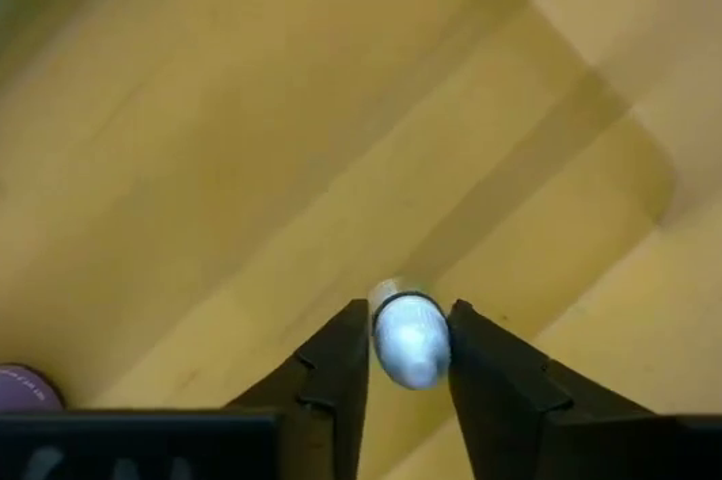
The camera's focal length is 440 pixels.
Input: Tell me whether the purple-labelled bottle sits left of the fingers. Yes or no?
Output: Yes
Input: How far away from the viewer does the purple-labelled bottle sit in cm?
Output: 12.2
